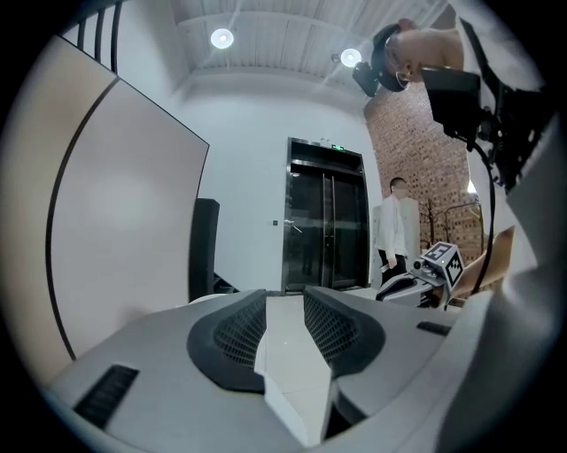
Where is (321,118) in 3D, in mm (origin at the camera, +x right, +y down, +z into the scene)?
(932, -2776, 2916)

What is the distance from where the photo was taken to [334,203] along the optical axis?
2806mm

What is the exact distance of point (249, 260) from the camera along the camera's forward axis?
89.16 inches

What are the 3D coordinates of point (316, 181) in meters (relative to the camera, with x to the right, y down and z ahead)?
(0.678, -0.914, 2.801)

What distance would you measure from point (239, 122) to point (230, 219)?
7.410ft

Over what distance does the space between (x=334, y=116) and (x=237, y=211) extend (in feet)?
11.86

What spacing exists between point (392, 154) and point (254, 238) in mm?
3654

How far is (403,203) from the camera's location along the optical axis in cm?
198.2

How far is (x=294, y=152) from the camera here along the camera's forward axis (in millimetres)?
2758

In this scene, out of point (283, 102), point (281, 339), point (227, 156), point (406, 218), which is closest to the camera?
point (281, 339)

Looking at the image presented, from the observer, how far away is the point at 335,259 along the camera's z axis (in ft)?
8.80

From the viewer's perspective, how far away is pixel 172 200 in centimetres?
74.5

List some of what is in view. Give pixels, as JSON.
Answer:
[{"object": "bystander", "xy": [396, 231]}]

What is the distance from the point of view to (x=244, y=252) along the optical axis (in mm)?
2265

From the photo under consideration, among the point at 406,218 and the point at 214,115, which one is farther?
the point at 214,115

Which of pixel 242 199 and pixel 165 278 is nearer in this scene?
pixel 165 278

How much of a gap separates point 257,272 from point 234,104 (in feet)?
12.98

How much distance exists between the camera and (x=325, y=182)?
2841 mm
